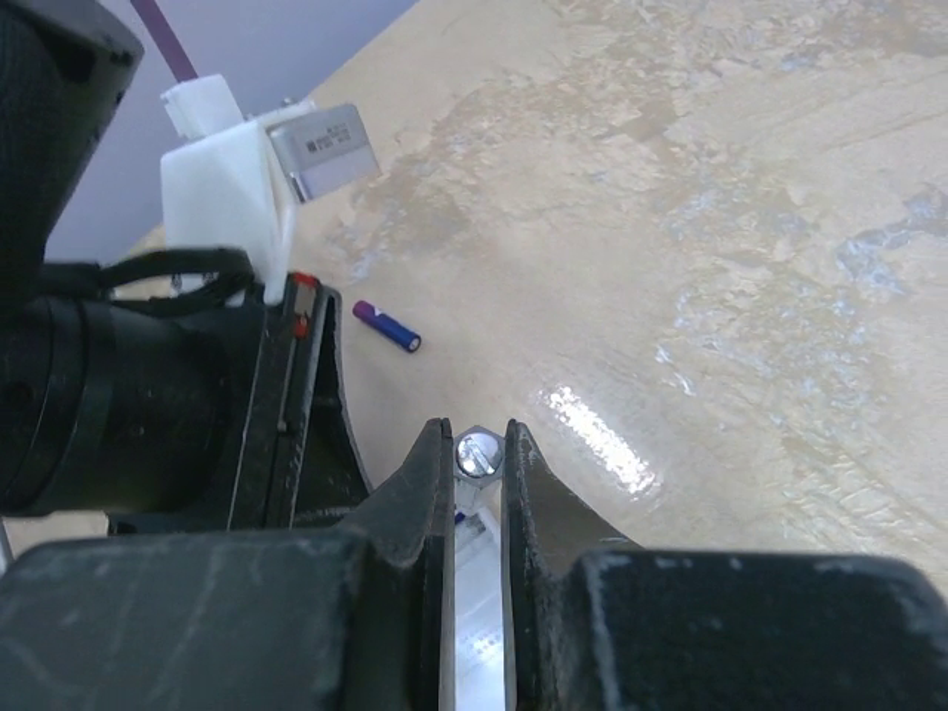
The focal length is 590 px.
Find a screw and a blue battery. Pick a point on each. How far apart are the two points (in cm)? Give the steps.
Screw: at (479, 451), depth ≈ 13.4 cm
Blue battery: at (363, 310), depth ≈ 30.6 cm
Offset in the image plane ≈ 7.9 cm
Depth offset = 30.6 - 13.4 = 17.2 cm
Total distance = √(offset in the image plane² + depth offset²) = √(7.9² + 17.2²) = 18.9 cm
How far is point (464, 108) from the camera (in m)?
0.357
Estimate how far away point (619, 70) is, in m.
0.333
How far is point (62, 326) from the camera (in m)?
0.135
